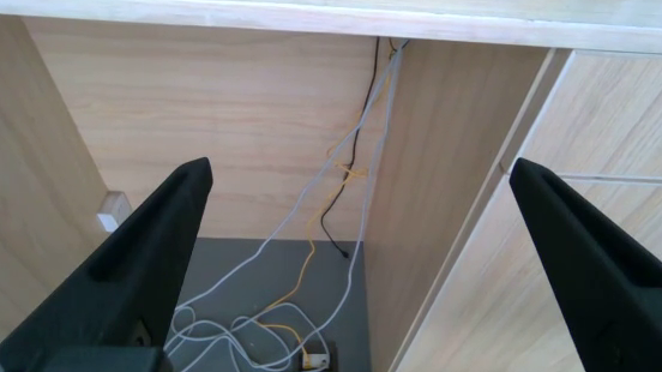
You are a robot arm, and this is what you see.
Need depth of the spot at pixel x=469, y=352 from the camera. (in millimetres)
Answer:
712 millimetres
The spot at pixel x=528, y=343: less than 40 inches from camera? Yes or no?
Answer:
Yes
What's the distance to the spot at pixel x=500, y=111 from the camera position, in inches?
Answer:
15.0 inches
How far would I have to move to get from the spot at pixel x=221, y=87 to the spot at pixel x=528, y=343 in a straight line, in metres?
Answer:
0.789 metres
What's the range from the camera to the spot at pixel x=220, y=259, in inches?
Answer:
49.1 inches
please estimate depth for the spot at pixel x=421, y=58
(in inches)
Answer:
26.7 inches
